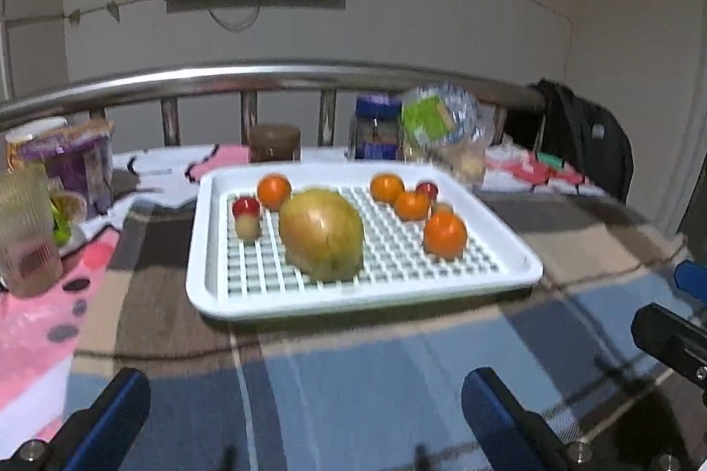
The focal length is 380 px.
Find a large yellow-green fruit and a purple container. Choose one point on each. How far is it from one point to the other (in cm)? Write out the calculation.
Large yellow-green fruit: at (321, 233), depth ~ 28.1 cm
Purple container: at (78, 165), depth ~ 36.2 cm
Gap in the image plane ~ 28.4 cm
Depth gap = 36.2 - 28.1 = 8.1 cm
Total distance = sqrt(gap in the image plane**2 + depth gap**2) = sqrt(28.4**2 + 8.1**2) = 29.5 cm
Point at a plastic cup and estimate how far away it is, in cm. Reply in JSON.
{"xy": [13, 232], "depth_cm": 26.1}
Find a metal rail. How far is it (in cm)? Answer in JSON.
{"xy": [212, 82], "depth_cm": 57.5}
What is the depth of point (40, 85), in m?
1.09
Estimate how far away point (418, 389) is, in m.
0.24
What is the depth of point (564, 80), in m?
1.70
